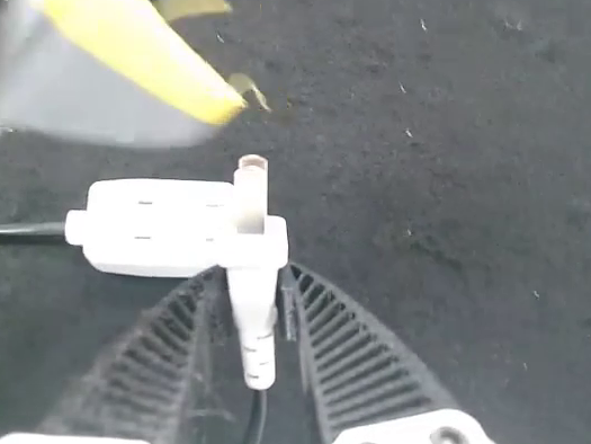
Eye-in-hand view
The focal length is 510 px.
Relative to the camera, pixel (355, 330) sits at a depth of 10 centimetres.
Relative to the camera, the plug at (252, 245) sits at a depth of 11 centimetres.
Relative to the camera, pixel (410, 342) sits at a depth of 19 centimetres.
Relative to the camera, pixel (510, 53) sits at a depth of 25 centimetres.
Relative to the camera, pixel (116, 331) sits at a depth of 17 centimetres.
